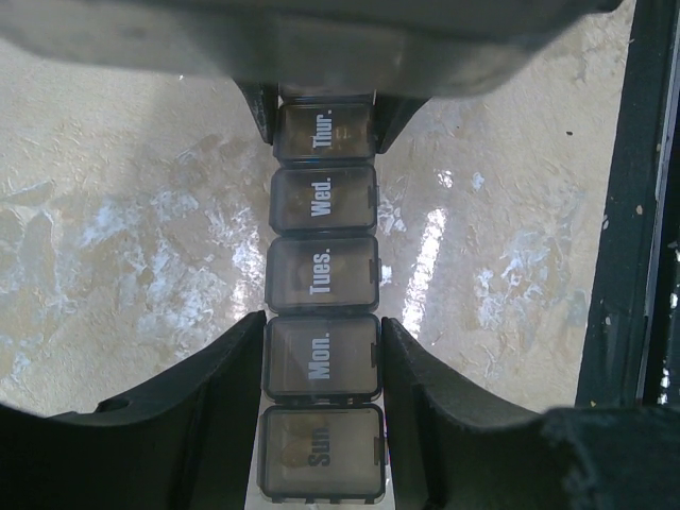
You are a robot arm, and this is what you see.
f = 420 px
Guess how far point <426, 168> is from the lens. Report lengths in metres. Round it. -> About 0.21 m.
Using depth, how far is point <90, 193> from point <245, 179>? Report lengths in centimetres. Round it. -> About 7 cm.
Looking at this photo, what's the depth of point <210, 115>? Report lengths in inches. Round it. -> About 8 in.
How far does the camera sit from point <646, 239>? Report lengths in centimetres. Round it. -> About 22 cm.
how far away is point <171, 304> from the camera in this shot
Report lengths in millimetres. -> About 188 mm.
